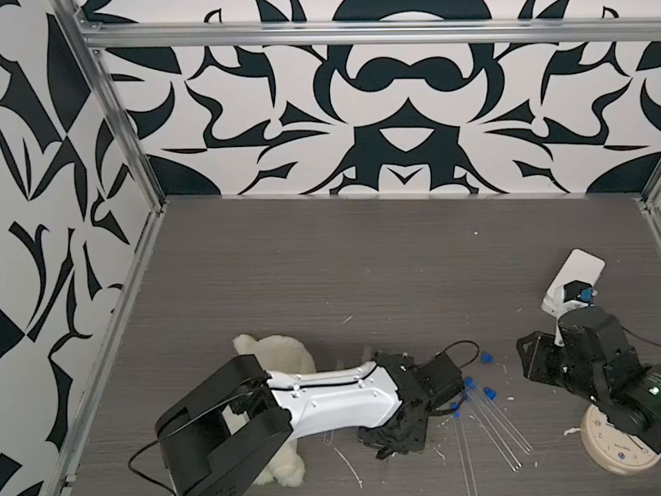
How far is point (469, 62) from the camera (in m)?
1.012
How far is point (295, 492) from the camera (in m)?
0.824
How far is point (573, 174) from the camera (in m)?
1.234
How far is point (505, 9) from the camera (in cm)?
93.4
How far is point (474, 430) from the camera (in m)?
0.886
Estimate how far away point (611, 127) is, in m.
1.139
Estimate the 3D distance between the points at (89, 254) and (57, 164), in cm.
18.3
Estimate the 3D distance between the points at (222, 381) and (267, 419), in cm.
6.5
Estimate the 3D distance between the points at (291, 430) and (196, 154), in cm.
87.7
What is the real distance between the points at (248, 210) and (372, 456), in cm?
66.0
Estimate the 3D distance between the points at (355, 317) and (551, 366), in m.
0.431
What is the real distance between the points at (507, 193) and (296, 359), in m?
0.687
